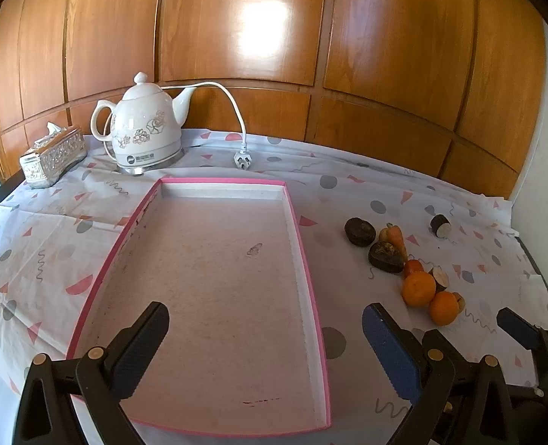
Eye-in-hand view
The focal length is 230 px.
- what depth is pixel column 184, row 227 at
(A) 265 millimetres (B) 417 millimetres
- A
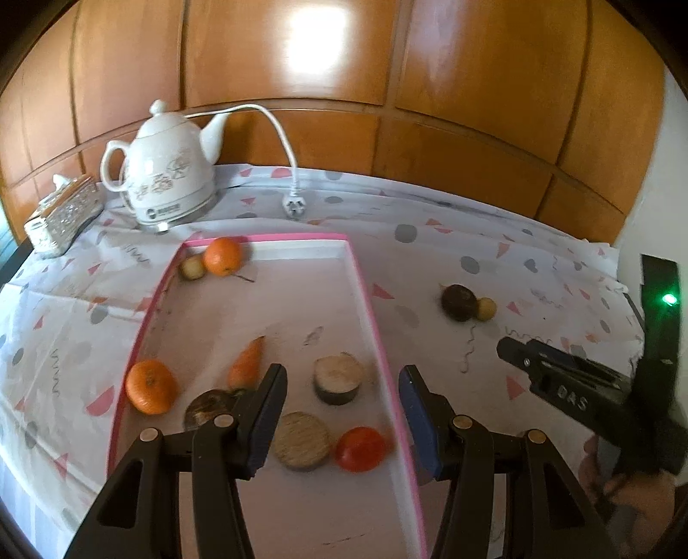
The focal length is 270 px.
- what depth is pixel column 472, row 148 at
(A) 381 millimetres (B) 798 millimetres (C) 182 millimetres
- A
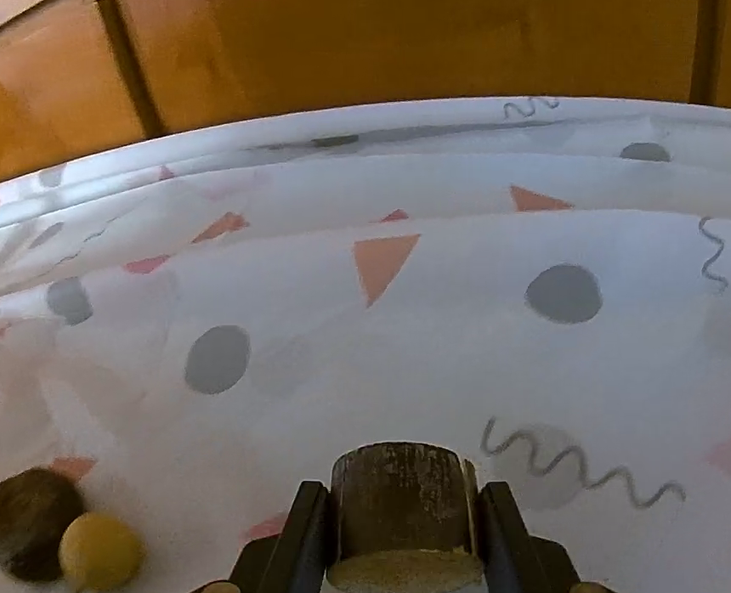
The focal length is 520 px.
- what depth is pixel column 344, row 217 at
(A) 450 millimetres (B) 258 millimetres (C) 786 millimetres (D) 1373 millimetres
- B
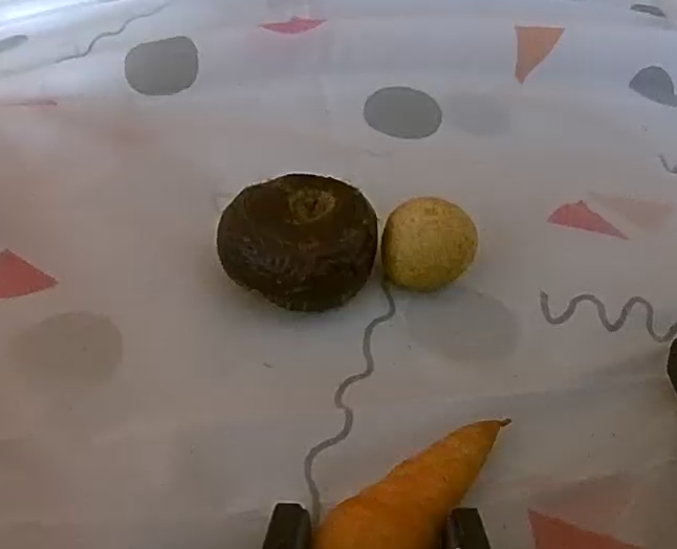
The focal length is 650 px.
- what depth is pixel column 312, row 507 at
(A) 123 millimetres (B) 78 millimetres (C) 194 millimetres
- A
